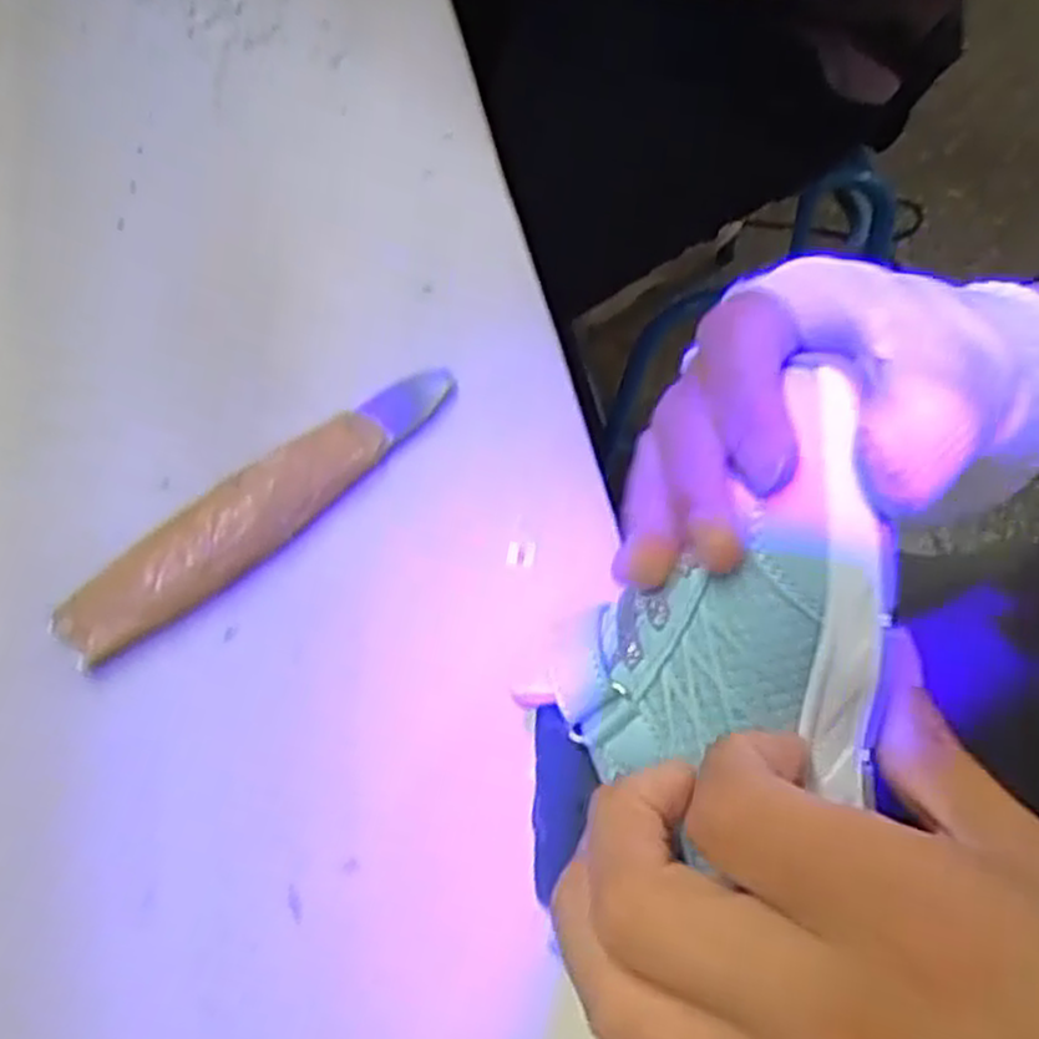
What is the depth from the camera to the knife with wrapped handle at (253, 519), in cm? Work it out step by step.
Opposite edges: (66, 647), (452, 376)
Physical size across the view: about 17.2 cm
Size in the image = sqrt((452 - 66)^2 + (647 - 376)^2) = 472 px
Focal length: about 950 px
Depth = focal length * physical size / size in the image = 950 * 17.2 / 472 = 34.6 cm
